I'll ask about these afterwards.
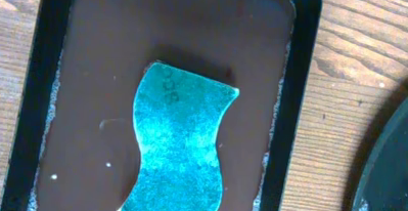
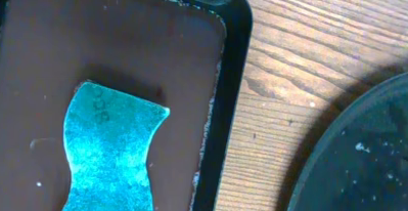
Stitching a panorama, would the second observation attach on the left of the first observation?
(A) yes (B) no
(B)
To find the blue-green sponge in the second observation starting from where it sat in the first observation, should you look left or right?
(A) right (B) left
(B)
